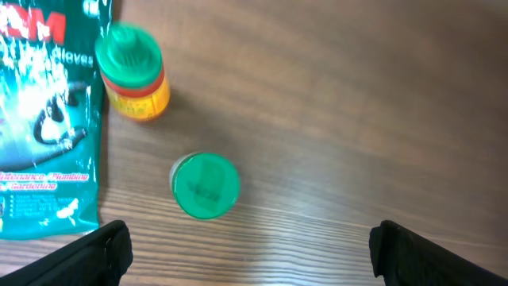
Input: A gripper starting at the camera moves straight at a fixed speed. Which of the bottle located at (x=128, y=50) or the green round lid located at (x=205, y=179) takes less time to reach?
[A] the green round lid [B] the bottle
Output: B
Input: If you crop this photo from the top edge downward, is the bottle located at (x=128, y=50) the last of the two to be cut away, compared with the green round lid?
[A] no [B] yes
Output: A
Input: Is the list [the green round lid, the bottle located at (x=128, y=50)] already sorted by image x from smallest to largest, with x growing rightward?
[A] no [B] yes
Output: A
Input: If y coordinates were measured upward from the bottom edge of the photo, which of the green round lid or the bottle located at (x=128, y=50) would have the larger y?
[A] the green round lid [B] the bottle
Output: B
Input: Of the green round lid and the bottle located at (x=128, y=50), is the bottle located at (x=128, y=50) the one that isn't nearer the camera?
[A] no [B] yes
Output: A
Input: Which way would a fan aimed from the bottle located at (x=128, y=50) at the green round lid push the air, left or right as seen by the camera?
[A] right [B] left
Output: A
